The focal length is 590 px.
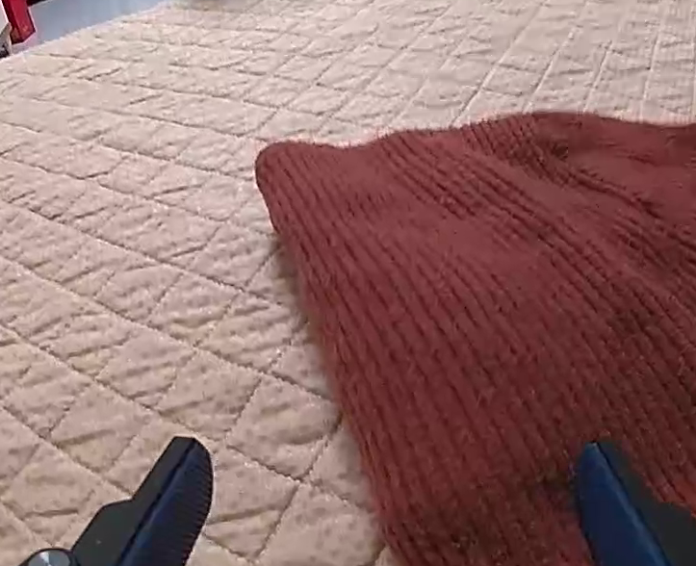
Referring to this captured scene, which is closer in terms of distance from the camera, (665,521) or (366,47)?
(665,521)

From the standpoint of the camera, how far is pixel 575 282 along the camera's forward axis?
15.3 centimetres

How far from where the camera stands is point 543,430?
0.408ft

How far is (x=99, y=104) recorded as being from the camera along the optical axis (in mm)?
354

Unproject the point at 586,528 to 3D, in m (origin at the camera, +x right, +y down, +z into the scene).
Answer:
(0.046, 0.048, 0.102)

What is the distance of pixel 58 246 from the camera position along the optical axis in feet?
0.852

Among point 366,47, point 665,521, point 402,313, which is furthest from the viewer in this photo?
point 366,47

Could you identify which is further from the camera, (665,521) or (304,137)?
(304,137)

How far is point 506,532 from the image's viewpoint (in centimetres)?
11.2

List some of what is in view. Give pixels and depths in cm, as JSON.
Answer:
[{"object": "quilted tablecloth", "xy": [63, 250], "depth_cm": 25.7}]

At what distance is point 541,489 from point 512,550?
15 mm

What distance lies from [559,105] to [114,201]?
240 mm

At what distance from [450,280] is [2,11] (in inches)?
122.15

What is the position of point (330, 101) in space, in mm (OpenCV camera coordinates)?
(-10, -100, 318)

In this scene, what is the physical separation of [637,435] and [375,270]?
8.4 centimetres

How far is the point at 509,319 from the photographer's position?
14.7 centimetres

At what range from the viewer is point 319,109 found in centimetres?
31.4

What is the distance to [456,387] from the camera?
0.136 metres
